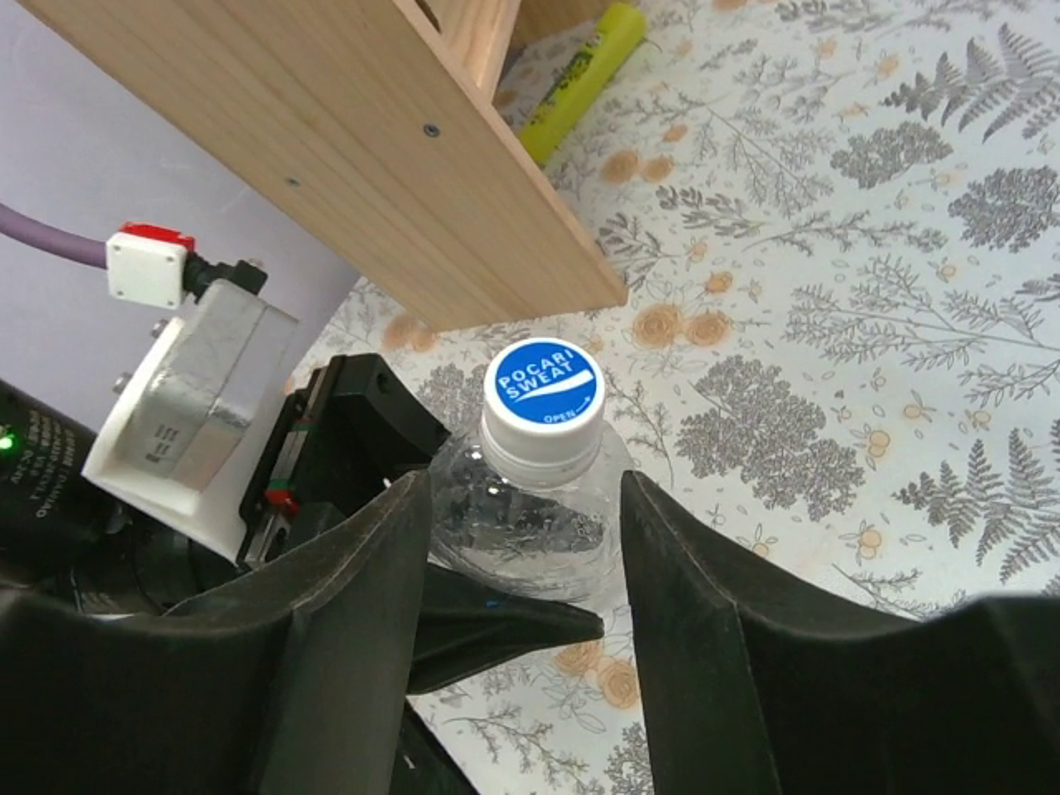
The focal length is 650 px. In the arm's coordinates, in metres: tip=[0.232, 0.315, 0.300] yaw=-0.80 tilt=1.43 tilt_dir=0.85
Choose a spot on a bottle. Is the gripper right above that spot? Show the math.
Bottle: pixel (524, 481)
Spot straight below the gripper: (794, 661)
Offset right in the image: about -0.009 m
Offset up in the image: about 0.008 m
Image right, in the arm's axes = (cos(yaw), sin(yaw)) = (cos(-0.80), sin(-0.80)) = (0.697, -0.717)
Image up, in the arm's axes = (-sin(yaw), cos(yaw)) = (0.717, 0.697)
Move = offset right * image right + offset up * image up = -0.009 * (0.697, -0.717) + 0.008 * (0.717, 0.697) = (-0.001, 0.012) m
Target = tip + move = (0.232, 0.315) + (-0.001, 0.012) = (0.231, 0.327) m
Distance to move = sqrt((-0.001)^2 + 0.012^2) = 0.012 m
Lined up (within 0.02 m)? 0.012 < 0.02, so yes
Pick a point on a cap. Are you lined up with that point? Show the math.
Cap: pixel (542, 406)
Spot straight below the gripper: (794, 661)
Offset right in the image: about 0.008 m, ignoring height (the point only appears left of the landing spot because of the viewpoint)
Offset up in the image: about 0.016 m
Image right, in the arm's axes = (cos(yaw), sin(yaw)) = (cos(-0.80), sin(-0.80)) = (0.697, -0.717)
Image up, in the arm's axes = (-sin(yaw), cos(yaw)) = (0.717, 0.697)
Move = offset right * image right + offset up * image up = 0.008 * (0.697, -0.717) + 0.016 * (0.717, 0.697) = (0.017, 0.005) m
Target = tip + move = (0.232, 0.315) + (0.017, 0.005) = (0.249, 0.320) m
Distance to move = sqrt(0.017^2 + 0.005^2) = 0.018 m
Lined up (within 0.02 m)? 0.018 < 0.02, so yes
